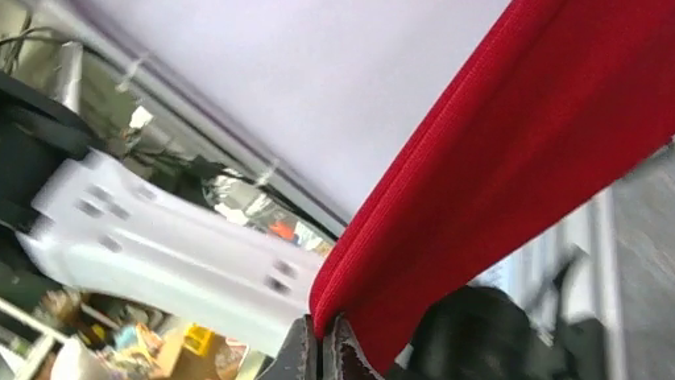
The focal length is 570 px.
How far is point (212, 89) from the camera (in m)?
0.572
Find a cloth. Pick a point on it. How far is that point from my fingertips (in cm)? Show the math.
Where the fingertips would meet: at (321, 330), depth ≈ 15.0 cm
Cloth: at (636, 29), depth ≈ 13.9 cm
Forward = object depth - fingertip depth = 13.9 - 15.0 = -1.1 cm
Right of the fingertips ≈ 7.7 cm
Down from the fingertips ≈ -7.5 cm
Distance = sqrt(forward^2 + right^2 + down^2) = sqrt((-1.1)^2 + 7.7^2 + (-7.5)^2) = 10.8 cm
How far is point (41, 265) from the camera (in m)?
0.295
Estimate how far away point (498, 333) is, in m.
0.282
